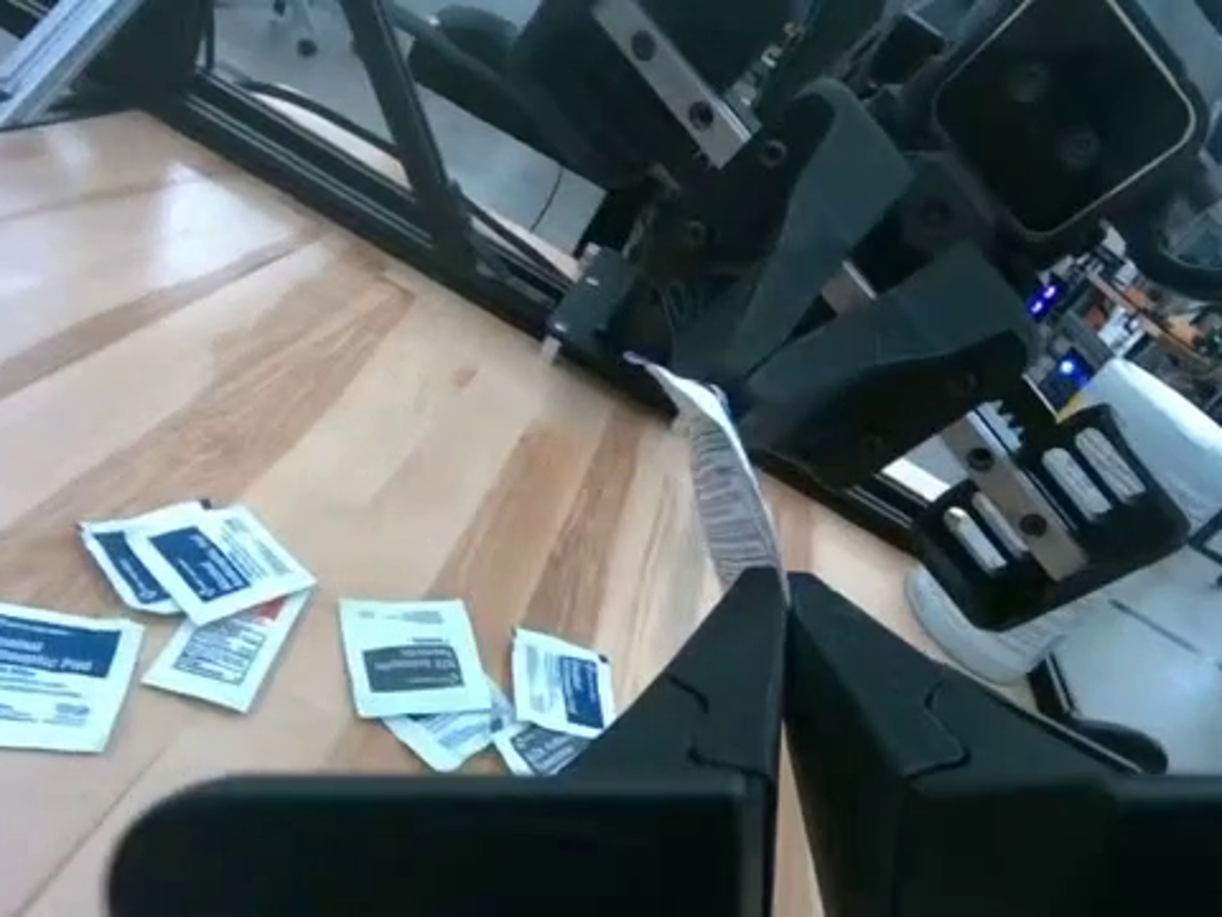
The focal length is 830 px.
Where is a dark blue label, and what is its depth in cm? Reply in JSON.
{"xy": [14, 640], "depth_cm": 25.7}
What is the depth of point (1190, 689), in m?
3.147
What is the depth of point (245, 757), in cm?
26.9
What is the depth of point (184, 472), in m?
0.342
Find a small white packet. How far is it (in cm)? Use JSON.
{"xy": [408, 638], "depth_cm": 33.6}
